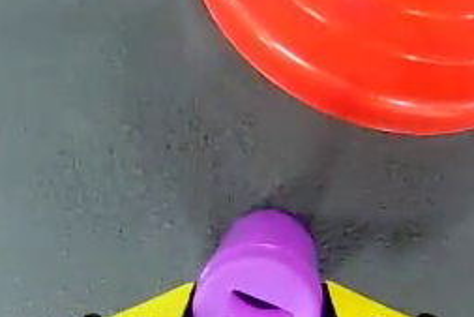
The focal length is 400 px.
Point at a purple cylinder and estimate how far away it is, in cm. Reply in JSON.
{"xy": [257, 291], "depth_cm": 8.4}
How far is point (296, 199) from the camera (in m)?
0.13
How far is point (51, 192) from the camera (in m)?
0.14
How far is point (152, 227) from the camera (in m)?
0.14
